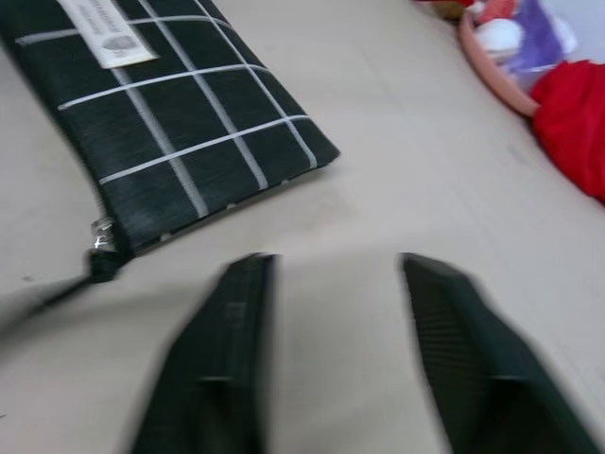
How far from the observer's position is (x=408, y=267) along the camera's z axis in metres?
0.100

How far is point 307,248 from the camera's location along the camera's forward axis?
0.661ft

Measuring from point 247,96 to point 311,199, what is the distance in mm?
69

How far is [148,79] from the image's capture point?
7.21 inches

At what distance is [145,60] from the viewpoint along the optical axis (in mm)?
188

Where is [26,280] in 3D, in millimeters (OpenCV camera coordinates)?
(-109, 22, 147)

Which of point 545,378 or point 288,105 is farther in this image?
point 288,105

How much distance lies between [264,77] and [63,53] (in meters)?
0.104

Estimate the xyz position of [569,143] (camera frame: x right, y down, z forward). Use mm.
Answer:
(297, -90, 403)

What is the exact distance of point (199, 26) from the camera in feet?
0.714

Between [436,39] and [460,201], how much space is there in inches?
9.31

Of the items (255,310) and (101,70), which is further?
(101,70)

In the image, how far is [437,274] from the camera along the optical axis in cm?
8.1

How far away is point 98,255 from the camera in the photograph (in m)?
0.155

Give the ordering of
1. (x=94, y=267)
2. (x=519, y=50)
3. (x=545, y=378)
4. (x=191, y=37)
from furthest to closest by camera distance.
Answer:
(x=519, y=50), (x=191, y=37), (x=94, y=267), (x=545, y=378)

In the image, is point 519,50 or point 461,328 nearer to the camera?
point 461,328

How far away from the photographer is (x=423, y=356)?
8.6 centimetres

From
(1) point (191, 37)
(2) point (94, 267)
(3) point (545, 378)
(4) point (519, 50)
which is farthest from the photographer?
(4) point (519, 50)

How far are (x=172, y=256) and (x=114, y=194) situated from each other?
0.125 feet

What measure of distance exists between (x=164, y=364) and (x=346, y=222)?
0.557 ft

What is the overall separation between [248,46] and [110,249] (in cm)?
15.6

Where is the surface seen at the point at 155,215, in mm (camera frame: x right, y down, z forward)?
(-59, -4, 155)

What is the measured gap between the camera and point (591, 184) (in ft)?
1.327
